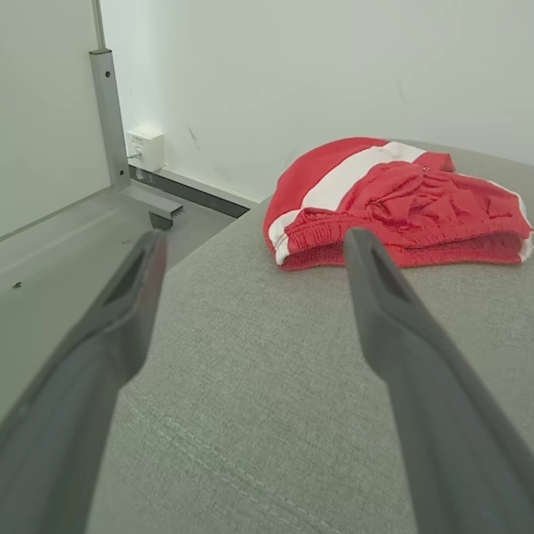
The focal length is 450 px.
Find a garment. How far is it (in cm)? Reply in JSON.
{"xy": [397, 203], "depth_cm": 37.1}
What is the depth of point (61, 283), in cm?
90.8
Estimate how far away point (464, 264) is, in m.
0.335
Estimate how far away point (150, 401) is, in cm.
26.1
